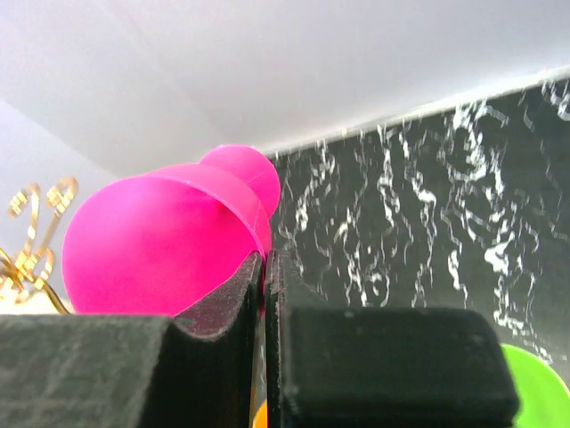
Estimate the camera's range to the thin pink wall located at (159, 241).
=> ~17.6 cm
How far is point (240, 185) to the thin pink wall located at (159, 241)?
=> ~6.0 cm
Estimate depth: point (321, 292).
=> ~55.0 cm
